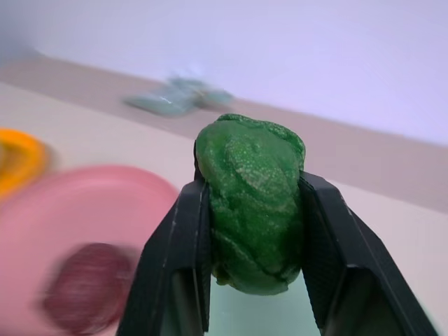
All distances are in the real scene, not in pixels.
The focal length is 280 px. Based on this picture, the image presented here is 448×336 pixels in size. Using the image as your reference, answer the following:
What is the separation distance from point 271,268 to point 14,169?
375 mm

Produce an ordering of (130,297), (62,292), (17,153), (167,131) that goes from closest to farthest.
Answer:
(130,297) < (62,292) < (17,153) < (167,131)

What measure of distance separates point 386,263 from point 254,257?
3.0cm

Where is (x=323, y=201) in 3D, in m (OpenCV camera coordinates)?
(0.025, 0.008, 0.068)

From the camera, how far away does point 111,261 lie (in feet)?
0.646

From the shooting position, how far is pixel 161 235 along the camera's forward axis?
0.204ft

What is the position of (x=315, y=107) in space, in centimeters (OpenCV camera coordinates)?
(17.9, -11.4, 52.1)

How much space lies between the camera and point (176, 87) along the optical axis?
0.530 meters

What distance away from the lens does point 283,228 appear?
0.234ft

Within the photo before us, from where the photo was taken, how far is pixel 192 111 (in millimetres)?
496

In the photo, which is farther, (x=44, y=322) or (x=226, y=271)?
(x=44, y=322)

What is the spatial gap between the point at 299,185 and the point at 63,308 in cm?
19.0

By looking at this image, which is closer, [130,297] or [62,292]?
[130,297]

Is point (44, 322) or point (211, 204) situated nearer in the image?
point (211, 204)

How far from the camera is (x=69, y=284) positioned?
0.190 meters

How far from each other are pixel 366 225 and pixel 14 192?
0.335m

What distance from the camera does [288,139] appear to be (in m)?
0.092

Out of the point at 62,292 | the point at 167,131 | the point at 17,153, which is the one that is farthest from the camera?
the point at 167,131

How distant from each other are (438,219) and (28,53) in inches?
39.69

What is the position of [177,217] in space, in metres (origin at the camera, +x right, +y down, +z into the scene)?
(-0.010, 0.012, 0.064)

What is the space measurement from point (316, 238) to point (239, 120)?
0.144 ft

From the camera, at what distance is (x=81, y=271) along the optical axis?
19.2cm

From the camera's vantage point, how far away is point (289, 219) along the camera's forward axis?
0.236 ft
